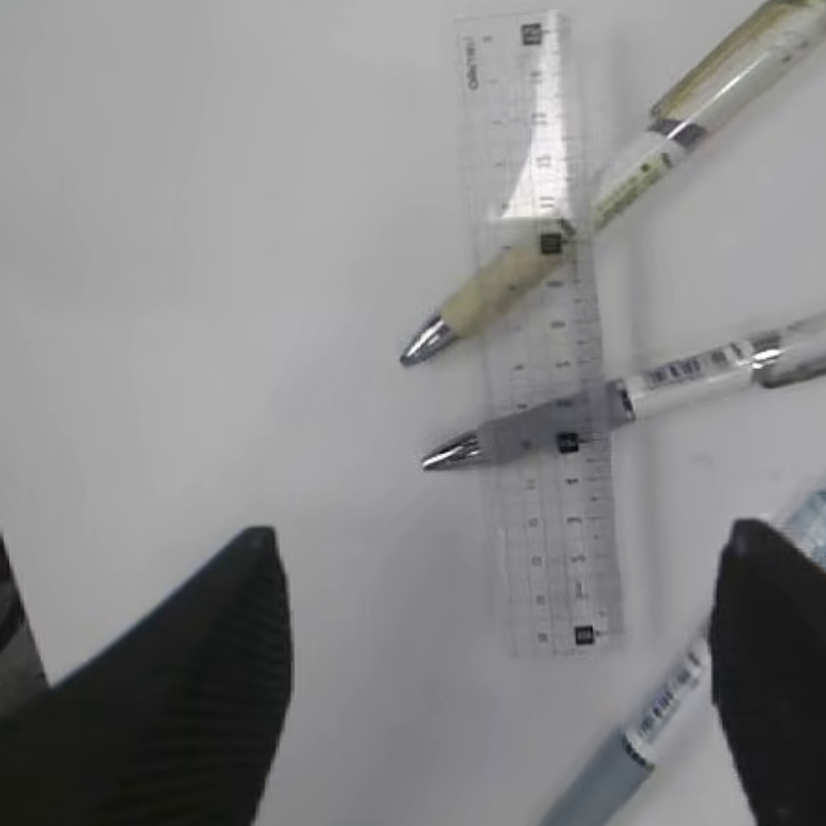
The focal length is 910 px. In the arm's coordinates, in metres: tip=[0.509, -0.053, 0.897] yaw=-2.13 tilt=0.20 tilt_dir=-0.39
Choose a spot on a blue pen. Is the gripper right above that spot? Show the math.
Blue pen: pixel (665, 706)
Spot straight below the gripper: (503, 363)
Gap right in the image ≈ 0.041 m
Gap up in the image ≈ -0.089 m
Image right, in the arm's axes = (cos(yaw), sin(yaw)) = (cos(-2.13), sin(-2.13)) = (-0.531, -0.848)
Image up, in the arm's axes = (-sin(yaw), cos(yaw)) = (0.848, -0.531)
Move = gap right × image right + gap up × image up = 0.041 × (-0.531, -0.848) + (-0.089) × (0.848, -0.531) = (-0.097, 0.012) m
New position = tip + move = (0.509, -0.053) + (-0.097, 0.012) = (0.412, -0.041) m
Distance to move = √((-0.097)² + 0.012²) = 0.098 m
Lined up (within 0.02 m)? 0.098 ≥ 0.02, so no
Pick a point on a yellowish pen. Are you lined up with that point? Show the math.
Yellowish pen: pixel (652, 152)
Spot straight below the gripper: (503, 363)
Gap right in the image ≈ 0.036 m
Gap up in the image ≈ 0.051 m
Image right, in the arm's axes = (cos(yaw), sin(yaw)) = (cos(-2.13), sin(-2.13)) = (-0.531, -0.848)
Image up, in the arm's axes = (-sin(yaw), cos(yaw)) = (0.848, -0.531)
Move = gap right × image right + gap up × image up = 0.036 × (-0.531, -0.848) + 0.051 × (0.848, -0.531) = (0.024, -0.058) m
New position = tip + move = (0.509, -0.053) + (0.024, -0.058) = (0.533, -0.111) m
Distance to move = √(0.024² + (-0.058)²) = 0.063 m
Lined up (within 0.02 m)? 0.063 ≥ 0.02, so no
